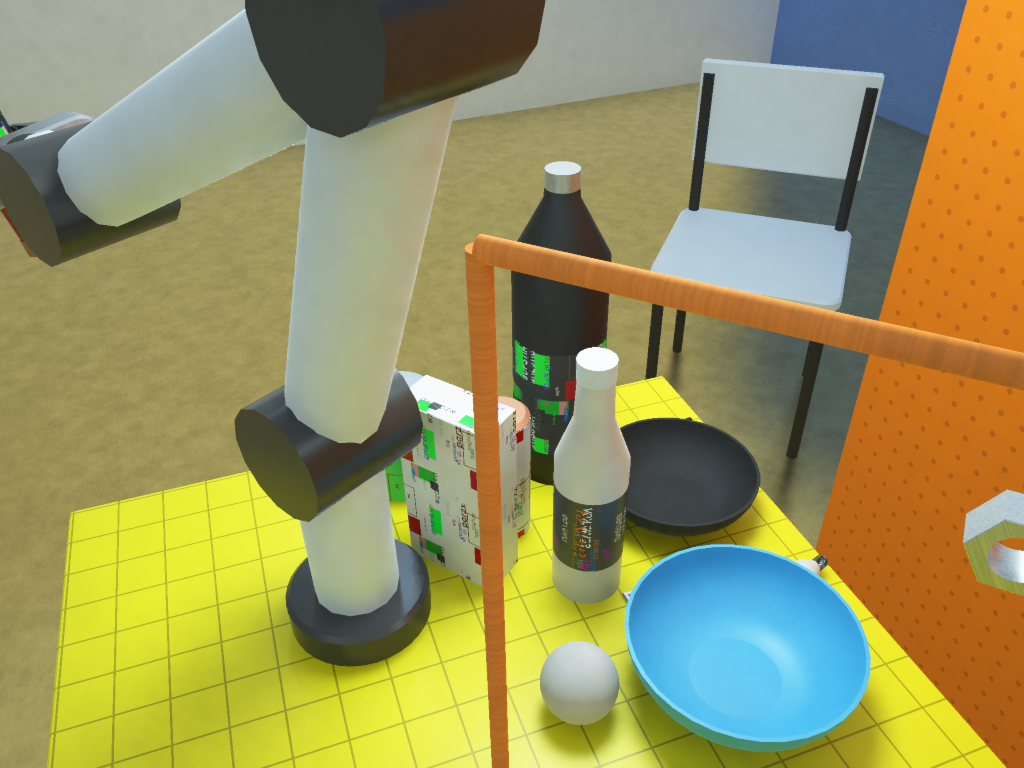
(1) Estimate the distance from the camera to the bowl @ (746,647). (Unit: cm)
Solution: about 68.2 cm
(2) What distance is the box @ (454,481) from the camera at in cm?
Solution: about 68.6 cm
(3) Where along the depth axis is the bottle @ (590,486), counting from the camera in cm?
Solution: about 64.7 cm
(4) Can you tell me which is farther away, the spot at (708,631) or the spot at (289,111)?
Solution: the spot at (708,631)
(5) how far away is the spot at (256,62) from the camera in this shot
(Unit: cm)
Solution: about 40.3 cm
